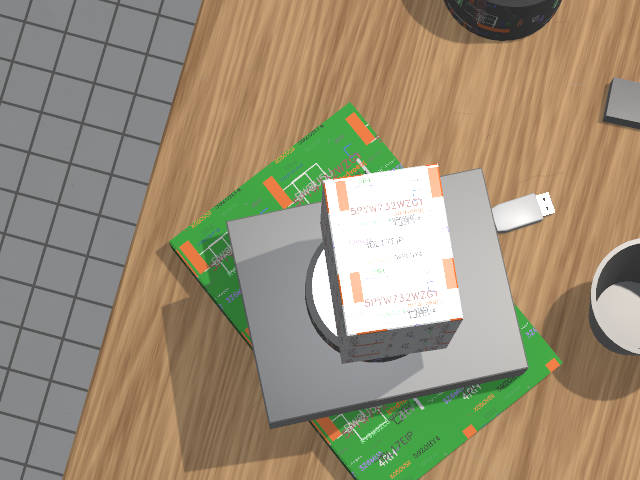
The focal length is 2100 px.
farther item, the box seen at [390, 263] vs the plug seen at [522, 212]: plug
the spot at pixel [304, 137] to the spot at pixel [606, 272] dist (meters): 0.21
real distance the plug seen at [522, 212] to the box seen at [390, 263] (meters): 0.25
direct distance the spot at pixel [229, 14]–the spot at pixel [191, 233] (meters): 0.15
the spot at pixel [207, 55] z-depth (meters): 1.38
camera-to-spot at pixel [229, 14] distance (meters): 1.38
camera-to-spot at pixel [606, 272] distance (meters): 1.30
